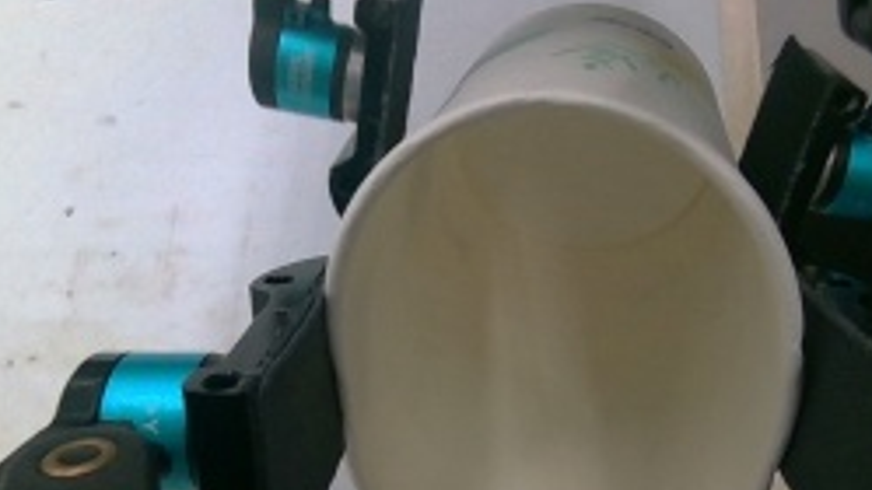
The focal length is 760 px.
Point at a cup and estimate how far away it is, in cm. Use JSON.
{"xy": [565, 358], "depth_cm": 12.4}
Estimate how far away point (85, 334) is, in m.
0.218
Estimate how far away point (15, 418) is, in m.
0.211
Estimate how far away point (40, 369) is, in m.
0.216
